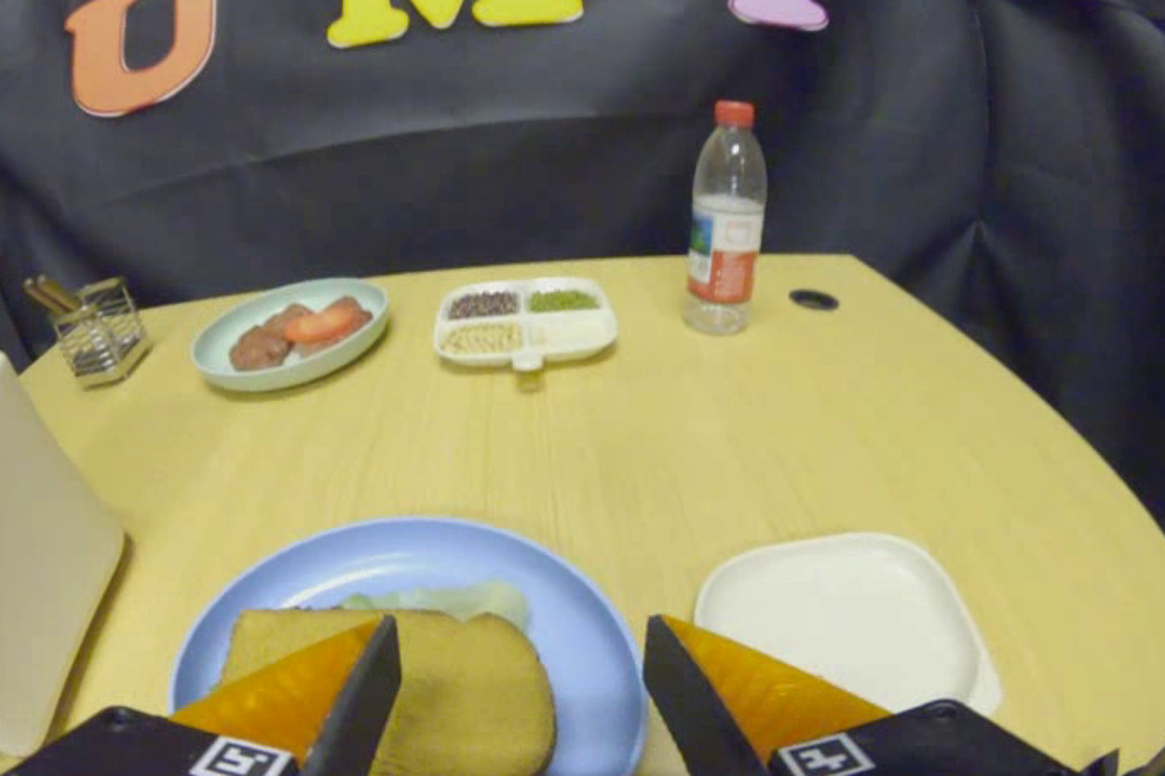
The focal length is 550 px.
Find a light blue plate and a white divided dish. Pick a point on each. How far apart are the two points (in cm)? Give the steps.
Light blue plate: pixel (590, 652), depth ≈ 20.3 cm
White divided dish: pixel (525, 321), depth ≈ 48.6 cm
Gap in the image plane ≈ 19.9 cm
Depth gap = 48.6 - 20.3 = 28.3 cm
Distance = √(gap in the image plane² + depth gap²) = √(19.9² + 28.3²) = 34.6 cm
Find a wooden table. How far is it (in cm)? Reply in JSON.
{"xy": [624, 447], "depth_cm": 35.5}
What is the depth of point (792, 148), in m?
0.700
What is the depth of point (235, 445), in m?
0.375
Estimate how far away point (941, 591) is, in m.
0.203
